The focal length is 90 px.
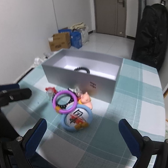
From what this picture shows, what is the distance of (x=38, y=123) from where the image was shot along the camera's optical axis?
0.271ft

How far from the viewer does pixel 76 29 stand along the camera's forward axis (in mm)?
1321

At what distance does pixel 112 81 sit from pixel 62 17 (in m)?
1.581

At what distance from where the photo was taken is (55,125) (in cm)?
15.3

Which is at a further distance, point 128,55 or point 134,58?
point 128,55

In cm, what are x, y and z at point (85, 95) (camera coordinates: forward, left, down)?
(17.5, -0.2, 2.2)

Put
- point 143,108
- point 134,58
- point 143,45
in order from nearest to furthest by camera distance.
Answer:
point 143,108 → point 143,45 → point 134,58

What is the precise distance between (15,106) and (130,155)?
28.6cm

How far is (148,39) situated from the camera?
313 millimetres

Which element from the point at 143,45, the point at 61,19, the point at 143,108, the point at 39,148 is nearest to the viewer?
the point at 39,148

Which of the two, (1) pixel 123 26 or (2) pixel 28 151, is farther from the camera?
(1) pixel 123 26

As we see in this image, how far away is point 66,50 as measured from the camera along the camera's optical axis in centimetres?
26.3

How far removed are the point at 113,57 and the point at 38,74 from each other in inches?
9.43

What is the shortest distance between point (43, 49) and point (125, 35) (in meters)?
2.024

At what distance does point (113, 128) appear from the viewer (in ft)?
0.465

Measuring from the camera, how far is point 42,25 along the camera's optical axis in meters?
0.933

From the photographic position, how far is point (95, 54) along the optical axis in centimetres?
23.0

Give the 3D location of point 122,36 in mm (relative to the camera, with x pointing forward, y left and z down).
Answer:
(2047, -1022, -1305)

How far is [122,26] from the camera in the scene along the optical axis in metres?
1.844

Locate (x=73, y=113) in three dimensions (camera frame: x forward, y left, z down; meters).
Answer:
(0.161, 0.020, 0.056)

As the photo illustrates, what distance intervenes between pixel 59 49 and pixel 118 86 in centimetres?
111.7

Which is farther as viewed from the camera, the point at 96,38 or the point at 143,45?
the point at 96,38

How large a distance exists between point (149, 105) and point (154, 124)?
0.159 ft
